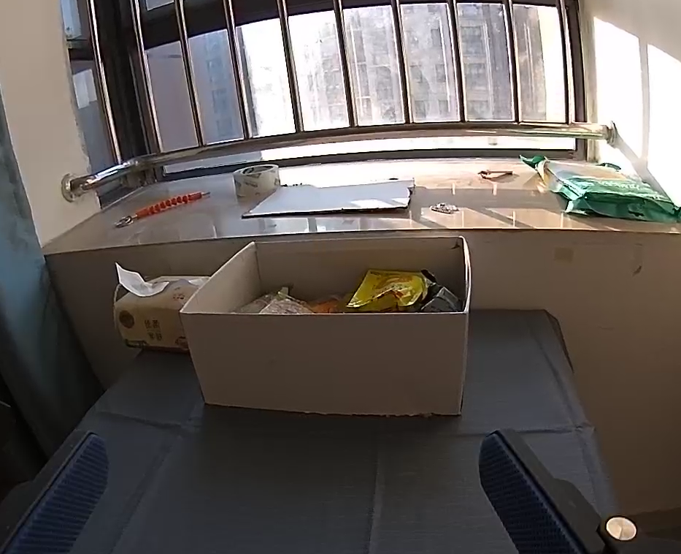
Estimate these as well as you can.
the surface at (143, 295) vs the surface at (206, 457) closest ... surface at (206, 457)
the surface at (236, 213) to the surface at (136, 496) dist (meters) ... 0.535
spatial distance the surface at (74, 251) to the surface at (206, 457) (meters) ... 0.509
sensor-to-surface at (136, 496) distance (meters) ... 0.355
